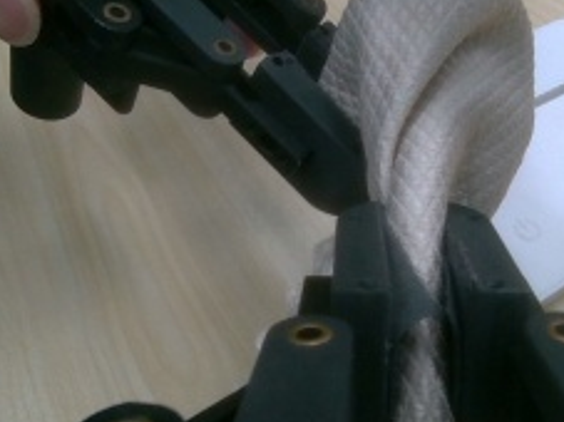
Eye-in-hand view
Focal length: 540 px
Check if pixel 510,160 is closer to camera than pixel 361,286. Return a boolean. false
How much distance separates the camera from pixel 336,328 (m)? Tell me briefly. About 0.070 m from the camera.
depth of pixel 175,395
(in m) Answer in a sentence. That's 0.194 m.
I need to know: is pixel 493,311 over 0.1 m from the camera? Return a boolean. false
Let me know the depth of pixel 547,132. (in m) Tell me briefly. 0.232 m, roughly.
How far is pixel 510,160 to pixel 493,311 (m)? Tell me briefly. Approximately 0.056 m.
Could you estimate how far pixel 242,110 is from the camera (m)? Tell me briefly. Roughly 0.138 m.
